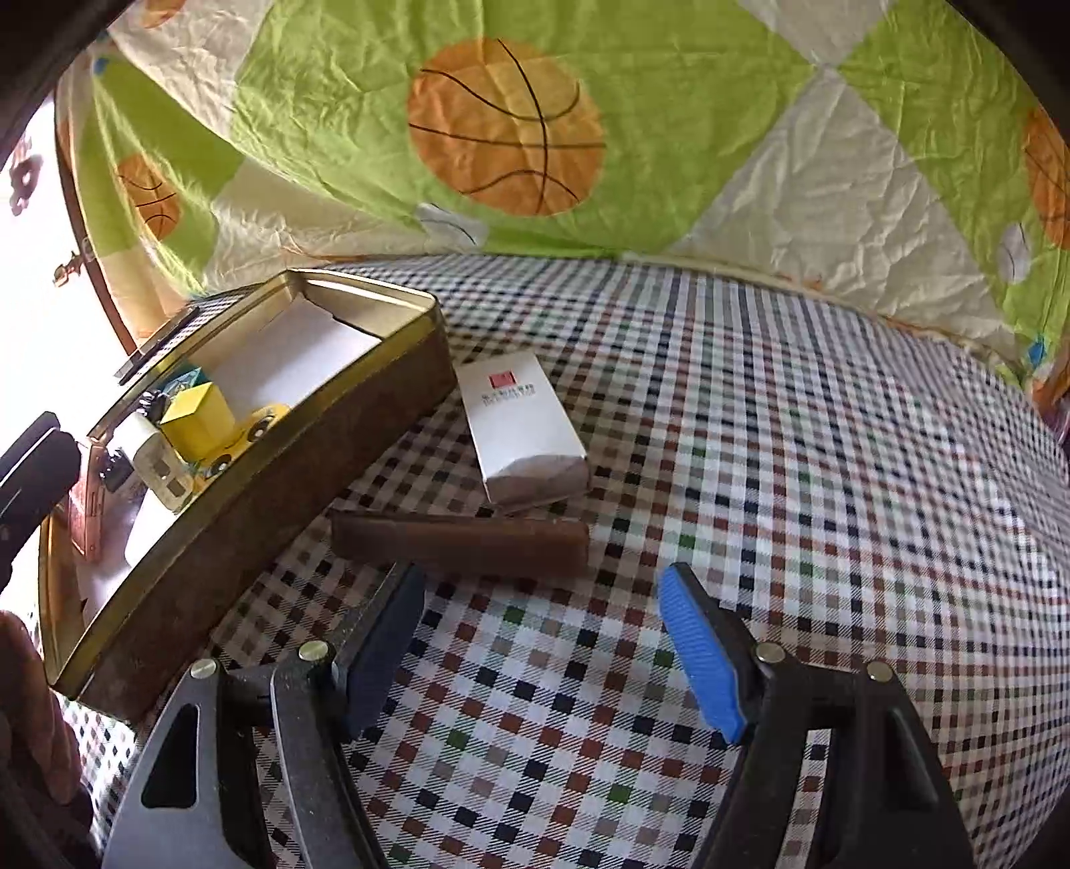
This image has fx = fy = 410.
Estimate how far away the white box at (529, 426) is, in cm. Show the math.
Physical size ≈ 3.8 cm
Edge pixels: (474, 441), (567, 417)
Apparent size = √((567 - 474)² + (441 - 417)²) = 96 px
Distance = focal length · physical size / apparent size = 410 · 3.8 / 96 = 16.2 cm
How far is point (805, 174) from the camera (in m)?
0.198
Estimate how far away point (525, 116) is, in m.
0.220
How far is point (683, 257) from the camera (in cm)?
29.2
